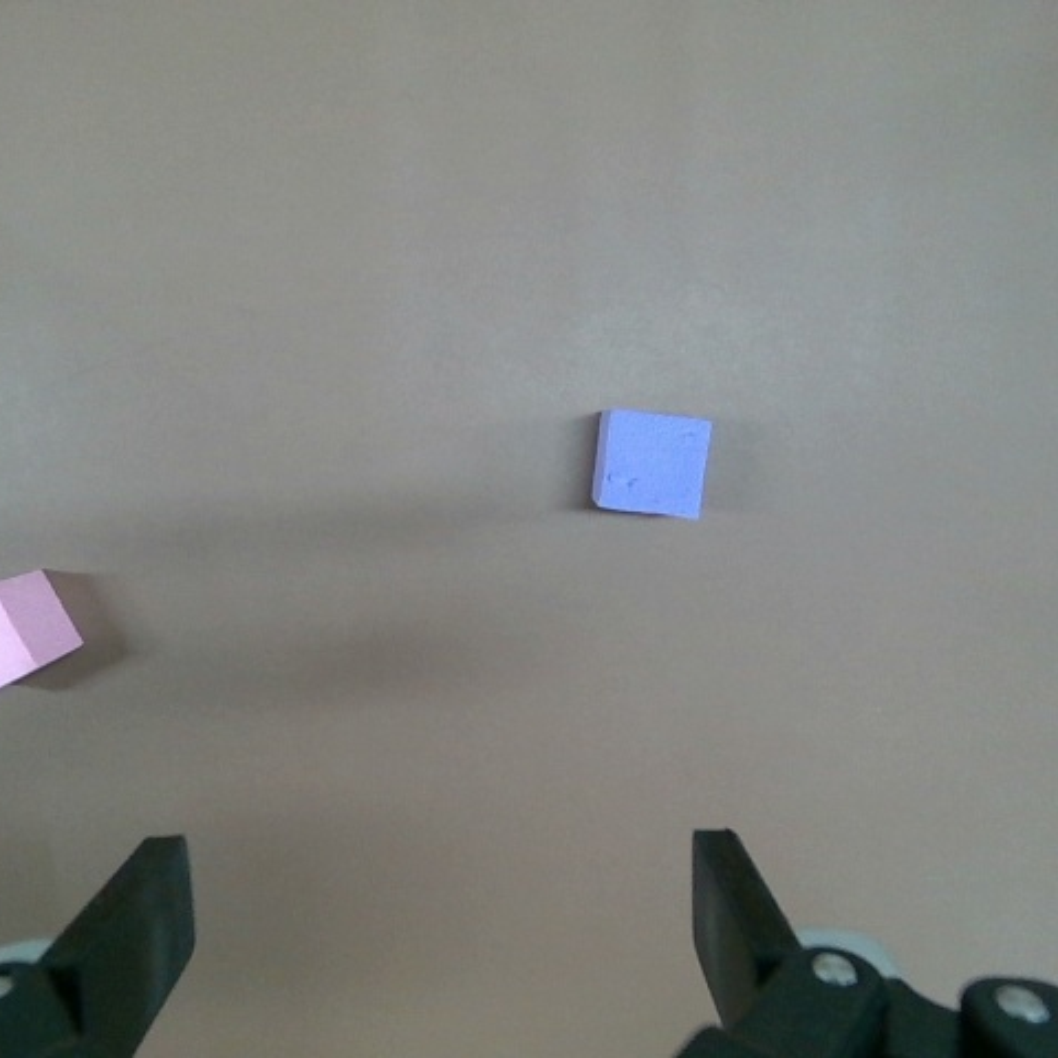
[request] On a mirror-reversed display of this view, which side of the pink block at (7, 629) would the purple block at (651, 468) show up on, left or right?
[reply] left
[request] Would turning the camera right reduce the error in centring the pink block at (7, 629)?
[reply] no
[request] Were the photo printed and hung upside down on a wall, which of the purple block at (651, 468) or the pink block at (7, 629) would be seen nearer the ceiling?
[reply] the pink block
